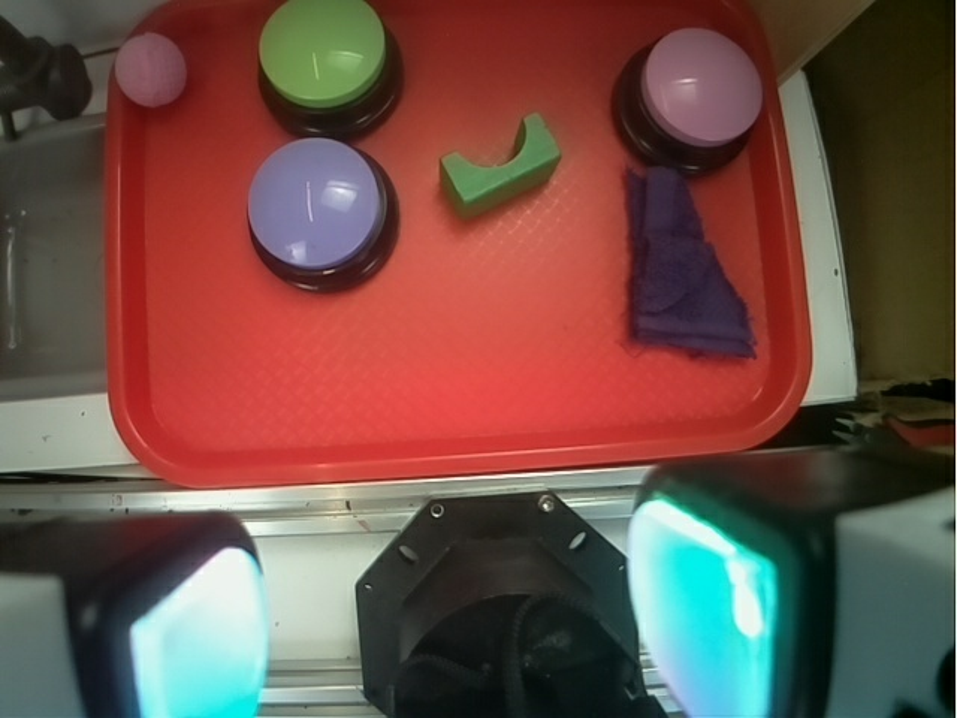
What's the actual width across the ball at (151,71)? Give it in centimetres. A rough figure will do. 4 centimetres
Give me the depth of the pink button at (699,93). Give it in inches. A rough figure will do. 11 inches
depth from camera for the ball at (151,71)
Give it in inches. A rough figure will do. 11 inches
